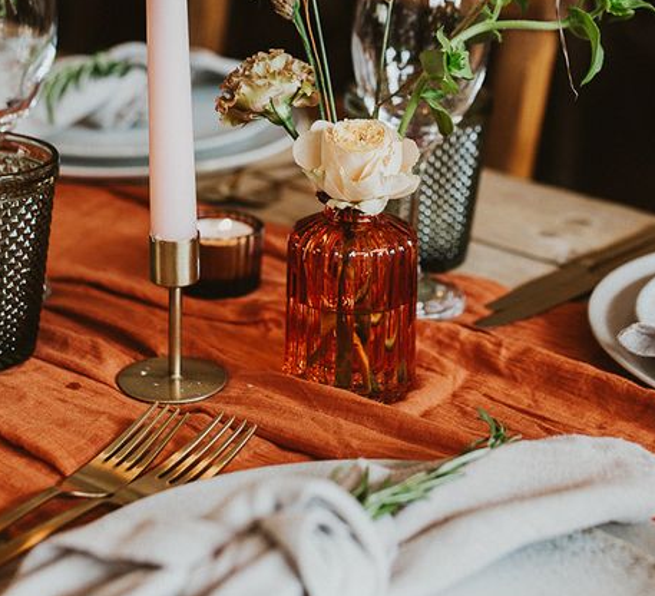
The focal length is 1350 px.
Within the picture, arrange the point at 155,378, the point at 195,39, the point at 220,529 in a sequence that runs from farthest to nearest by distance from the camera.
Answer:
the point at 195,39, the point at 155,378, the point at 220,529

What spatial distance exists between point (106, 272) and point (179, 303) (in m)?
0.19

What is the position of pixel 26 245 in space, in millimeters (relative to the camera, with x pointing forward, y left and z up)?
(830, 183, 32)

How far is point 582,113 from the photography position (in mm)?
3843

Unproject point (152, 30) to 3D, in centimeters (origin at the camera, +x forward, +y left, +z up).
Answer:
(75, 10, 15)

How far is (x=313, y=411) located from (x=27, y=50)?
15.3 inches

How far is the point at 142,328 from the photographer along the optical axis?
93 cm

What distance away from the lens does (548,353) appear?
87 cm

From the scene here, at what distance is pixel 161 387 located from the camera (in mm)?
844

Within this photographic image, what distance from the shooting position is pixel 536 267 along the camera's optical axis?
1.06 m

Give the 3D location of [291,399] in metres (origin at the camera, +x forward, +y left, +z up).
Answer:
(0.82, 0.02, -0.06)

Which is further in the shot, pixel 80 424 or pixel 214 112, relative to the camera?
pixel 214 112

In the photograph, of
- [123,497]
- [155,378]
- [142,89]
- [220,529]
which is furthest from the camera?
[142,89]

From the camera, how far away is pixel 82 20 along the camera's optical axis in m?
4.19

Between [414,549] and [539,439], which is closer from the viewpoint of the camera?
[414,549]

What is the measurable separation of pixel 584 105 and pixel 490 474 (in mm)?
3392

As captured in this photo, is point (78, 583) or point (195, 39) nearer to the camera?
point (78, 583)

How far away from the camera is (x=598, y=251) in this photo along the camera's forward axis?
3.54 feet

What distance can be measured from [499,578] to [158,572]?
0.16 metres

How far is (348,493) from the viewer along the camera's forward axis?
0.62m

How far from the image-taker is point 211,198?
1179mm

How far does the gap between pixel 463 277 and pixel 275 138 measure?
0.34 metres

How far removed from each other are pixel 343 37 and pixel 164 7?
3.02m
